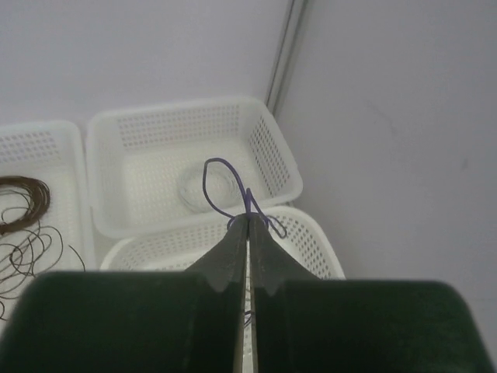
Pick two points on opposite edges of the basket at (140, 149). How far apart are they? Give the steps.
True size ≈ 35.8 cm
Edge pixels: (88, 180), (286, 143)
Size in the image = √((286 - 88)² + (180 - 143)²) = 201 px
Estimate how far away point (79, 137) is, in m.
0.53
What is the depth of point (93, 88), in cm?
52.7
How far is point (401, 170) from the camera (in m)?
0.38
